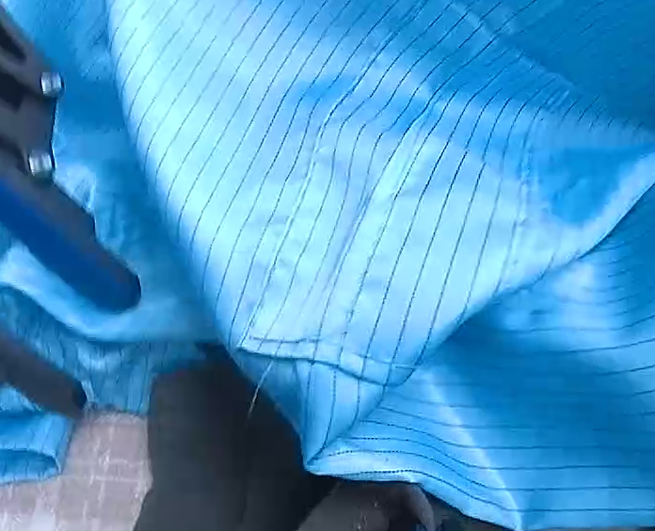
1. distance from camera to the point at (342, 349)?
10.8 centimeters
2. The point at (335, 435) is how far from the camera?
10.9 centimeters
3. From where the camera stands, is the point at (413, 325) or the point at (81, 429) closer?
The point at (413, 325)
